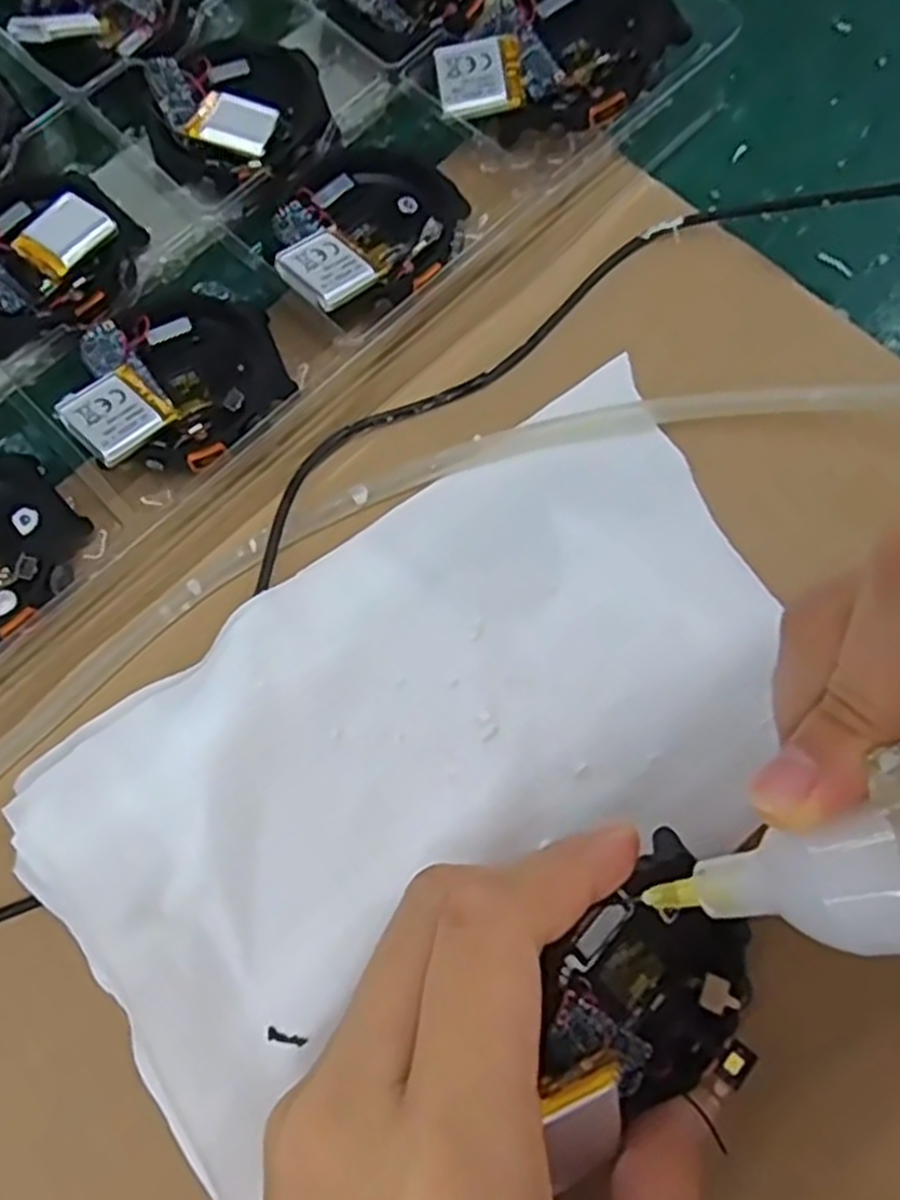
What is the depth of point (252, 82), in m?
0.236
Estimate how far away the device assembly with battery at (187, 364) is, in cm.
21.6
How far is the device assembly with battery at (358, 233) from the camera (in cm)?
22.7
